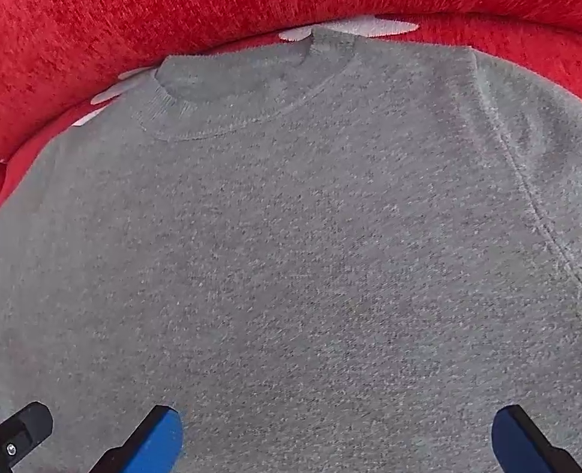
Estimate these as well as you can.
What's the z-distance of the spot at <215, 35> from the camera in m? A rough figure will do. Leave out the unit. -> 0.27
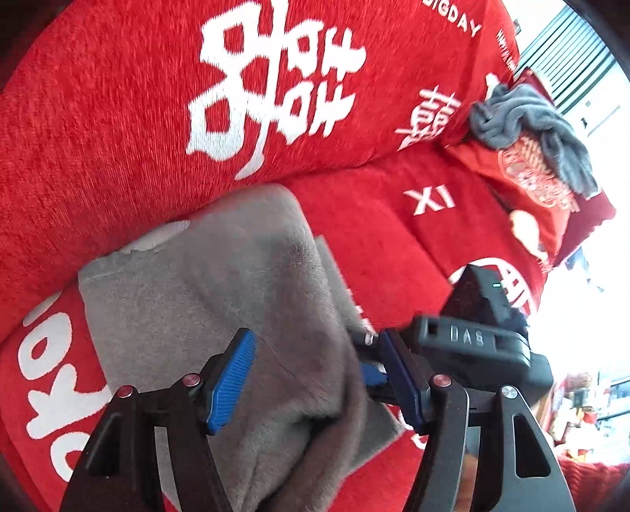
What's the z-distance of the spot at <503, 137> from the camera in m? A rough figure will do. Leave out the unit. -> 0.42
